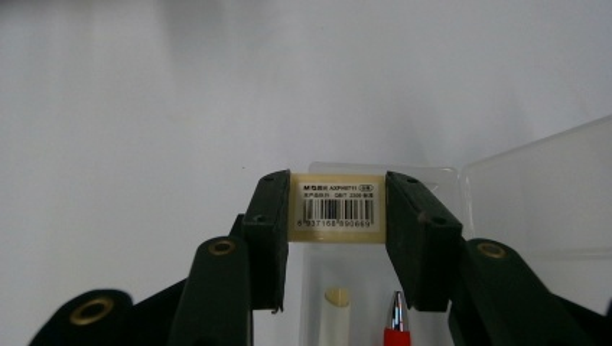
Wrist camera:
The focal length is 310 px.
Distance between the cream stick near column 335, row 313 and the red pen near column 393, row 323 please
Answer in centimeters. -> approximately 2.6 cm
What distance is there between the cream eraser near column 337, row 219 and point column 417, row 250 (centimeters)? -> approximately 2.6 cm
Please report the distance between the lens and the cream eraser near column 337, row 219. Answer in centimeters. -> approximately 8.8 cm
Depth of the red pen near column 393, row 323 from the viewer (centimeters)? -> approximately 13.9 cm
